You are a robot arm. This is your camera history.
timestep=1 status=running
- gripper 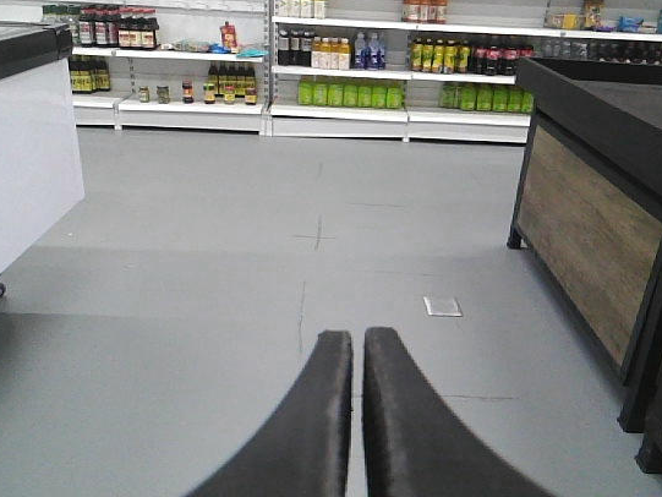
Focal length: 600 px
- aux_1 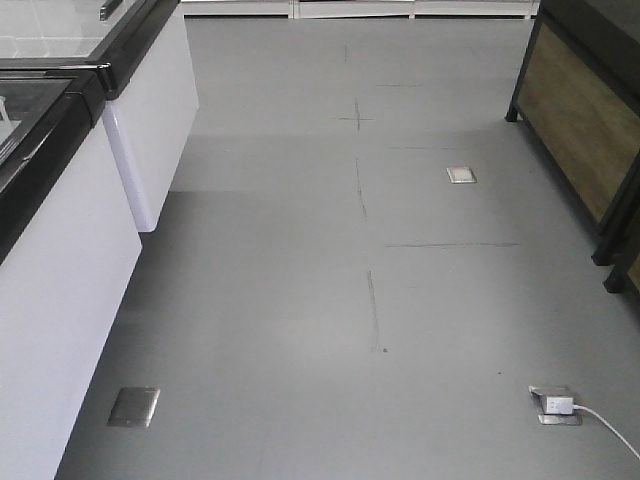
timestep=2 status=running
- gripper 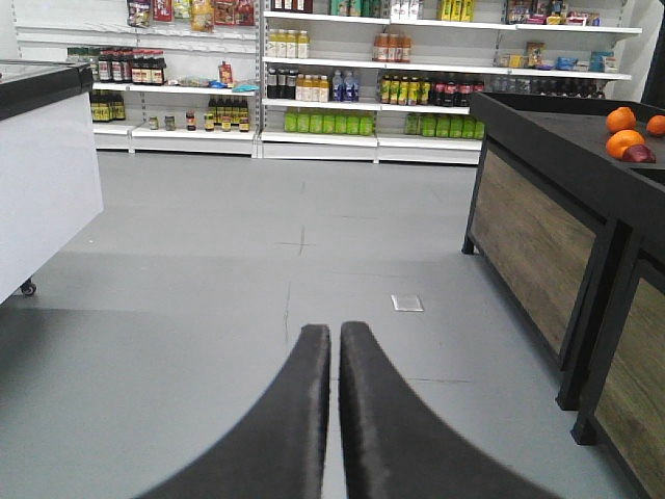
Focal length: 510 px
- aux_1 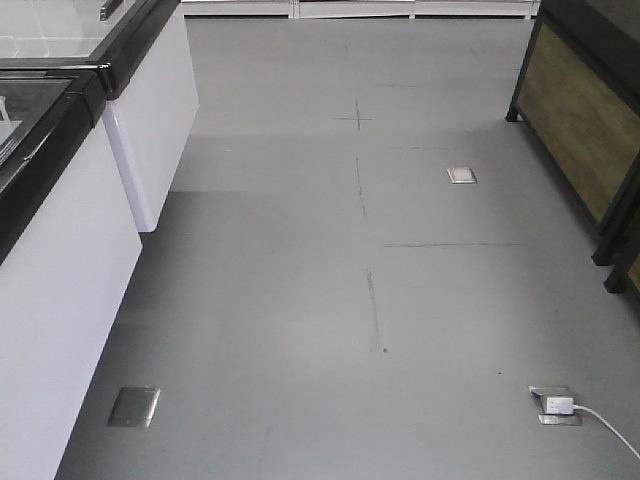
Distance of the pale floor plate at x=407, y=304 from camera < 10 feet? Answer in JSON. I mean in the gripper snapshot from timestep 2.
{"value": true}

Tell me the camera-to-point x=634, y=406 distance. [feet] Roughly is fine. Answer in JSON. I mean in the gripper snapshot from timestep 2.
{"value_ft": 4}

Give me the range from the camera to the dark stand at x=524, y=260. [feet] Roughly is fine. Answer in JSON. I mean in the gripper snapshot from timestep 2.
{"value_ft": 6}

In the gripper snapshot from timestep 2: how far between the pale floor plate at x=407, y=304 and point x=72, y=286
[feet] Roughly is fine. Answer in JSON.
{"value_ft": 4}

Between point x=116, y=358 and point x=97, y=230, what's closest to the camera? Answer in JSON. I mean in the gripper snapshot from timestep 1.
{"value": "point x=116, y=358"}

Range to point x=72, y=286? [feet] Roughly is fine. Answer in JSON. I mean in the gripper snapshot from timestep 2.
{"value_ft": 7}

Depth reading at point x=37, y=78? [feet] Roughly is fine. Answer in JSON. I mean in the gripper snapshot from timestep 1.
{"value_ft": 5}

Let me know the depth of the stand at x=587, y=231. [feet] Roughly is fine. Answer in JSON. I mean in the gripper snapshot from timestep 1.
{"value_ft": 6}

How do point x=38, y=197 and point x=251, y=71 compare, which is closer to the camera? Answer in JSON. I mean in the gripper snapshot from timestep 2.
{"value": "point x=38, y=197"}

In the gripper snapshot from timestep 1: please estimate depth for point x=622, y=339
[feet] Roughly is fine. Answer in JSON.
{"value_ft": 5}

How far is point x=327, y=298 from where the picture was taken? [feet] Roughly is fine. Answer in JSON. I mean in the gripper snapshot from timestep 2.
{"value_ft": 7}

